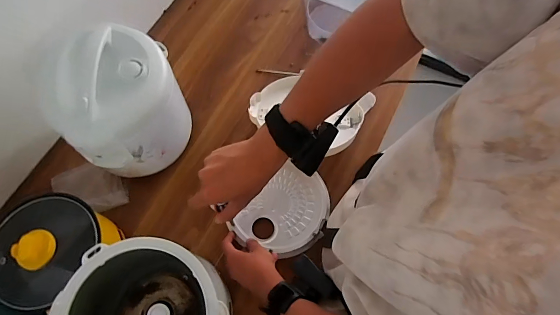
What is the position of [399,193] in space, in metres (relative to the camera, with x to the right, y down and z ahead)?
(0.116, 0.035, 0.328)

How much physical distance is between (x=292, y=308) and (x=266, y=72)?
1.684 feet

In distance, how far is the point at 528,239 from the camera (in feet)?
0.626

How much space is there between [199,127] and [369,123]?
362mm

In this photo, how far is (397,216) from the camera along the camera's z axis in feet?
0.996

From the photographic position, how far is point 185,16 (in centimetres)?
84.5

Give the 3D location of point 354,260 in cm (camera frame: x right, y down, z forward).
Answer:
(6.5, 9.1, 29.0)

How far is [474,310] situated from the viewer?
20.2 cm

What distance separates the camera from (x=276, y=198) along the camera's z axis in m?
0.631

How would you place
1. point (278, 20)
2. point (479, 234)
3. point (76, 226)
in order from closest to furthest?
point (479, 234) → point (76, 226) → point (278, 20)

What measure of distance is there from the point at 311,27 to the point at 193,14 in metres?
0.309

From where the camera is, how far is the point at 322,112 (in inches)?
14.72

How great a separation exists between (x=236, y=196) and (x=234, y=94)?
396 millimetres

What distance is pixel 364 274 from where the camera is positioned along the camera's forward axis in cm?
28.6

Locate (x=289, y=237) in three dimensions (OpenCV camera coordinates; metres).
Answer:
(0.017, 0.147, 0.606)

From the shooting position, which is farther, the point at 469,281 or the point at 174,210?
the point at 174,210

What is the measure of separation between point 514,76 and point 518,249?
11.9cm

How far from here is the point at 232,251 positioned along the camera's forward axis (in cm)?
53.6

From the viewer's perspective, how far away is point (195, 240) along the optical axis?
2.024 feet

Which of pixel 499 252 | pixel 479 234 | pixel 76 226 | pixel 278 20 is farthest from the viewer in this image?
pixel 278 20

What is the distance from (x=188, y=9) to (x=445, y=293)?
84.8 cm

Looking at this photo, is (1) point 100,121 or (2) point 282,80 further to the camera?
(2) point 282,80

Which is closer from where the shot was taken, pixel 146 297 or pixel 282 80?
pixel 146 297
